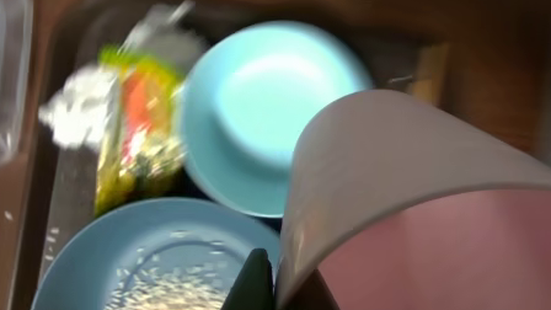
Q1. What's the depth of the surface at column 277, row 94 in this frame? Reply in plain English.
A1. The camera is 293 mm from the surface at column 277, row 94.

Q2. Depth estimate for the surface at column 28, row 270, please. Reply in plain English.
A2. The surface at column 28, row 270 sits about 312 mm away.

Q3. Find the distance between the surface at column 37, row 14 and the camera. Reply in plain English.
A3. Its depth is about 298 mm.

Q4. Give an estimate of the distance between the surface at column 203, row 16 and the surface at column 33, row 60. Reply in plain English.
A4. 135 mm or so.

